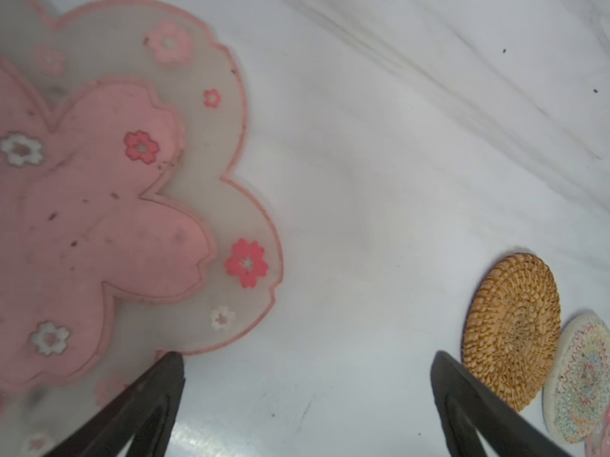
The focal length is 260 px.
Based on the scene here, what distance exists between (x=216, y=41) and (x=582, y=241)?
0.31m

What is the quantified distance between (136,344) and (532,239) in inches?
9.91

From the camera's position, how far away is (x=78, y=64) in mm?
85

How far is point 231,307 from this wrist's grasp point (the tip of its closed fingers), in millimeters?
38

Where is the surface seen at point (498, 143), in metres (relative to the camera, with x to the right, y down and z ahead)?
(0.129, -0.053, 0.168)

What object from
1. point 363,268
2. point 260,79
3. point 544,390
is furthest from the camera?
point 544,390

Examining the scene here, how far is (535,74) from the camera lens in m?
0.18

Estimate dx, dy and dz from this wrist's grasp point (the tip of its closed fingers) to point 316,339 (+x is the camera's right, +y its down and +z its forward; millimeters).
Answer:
(5, 1, 30)

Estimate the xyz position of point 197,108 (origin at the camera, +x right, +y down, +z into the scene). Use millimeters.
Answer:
(-42, -44, 99)

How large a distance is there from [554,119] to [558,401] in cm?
21.3

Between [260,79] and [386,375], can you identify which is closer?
[260,79]

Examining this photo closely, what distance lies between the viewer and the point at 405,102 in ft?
0.45

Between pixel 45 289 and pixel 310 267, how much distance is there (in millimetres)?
95

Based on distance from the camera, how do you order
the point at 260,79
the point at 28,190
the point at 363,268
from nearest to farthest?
the point at 28,190
the point at 260,79
the point at 363,268

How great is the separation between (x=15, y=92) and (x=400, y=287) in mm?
171

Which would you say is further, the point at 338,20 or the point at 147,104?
the point at 338,20

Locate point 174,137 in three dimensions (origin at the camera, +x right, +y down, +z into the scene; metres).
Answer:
(-0.049, -0.032, 0.097)

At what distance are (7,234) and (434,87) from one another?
19.4cm

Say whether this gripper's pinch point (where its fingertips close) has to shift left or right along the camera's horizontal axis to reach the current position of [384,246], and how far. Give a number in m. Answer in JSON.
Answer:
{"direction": "right", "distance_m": 0.042}

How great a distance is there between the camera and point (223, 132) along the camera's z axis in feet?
0.34

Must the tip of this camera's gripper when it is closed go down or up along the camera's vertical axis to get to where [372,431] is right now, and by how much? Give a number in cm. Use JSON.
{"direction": "down", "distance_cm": 5.4}

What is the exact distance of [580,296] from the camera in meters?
0.22

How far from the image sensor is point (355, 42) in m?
0.12

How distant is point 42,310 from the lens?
86 millimetres

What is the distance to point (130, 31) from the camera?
89 millimetres

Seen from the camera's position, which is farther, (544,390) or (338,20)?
(544,390)

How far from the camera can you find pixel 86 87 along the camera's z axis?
86 millimetres
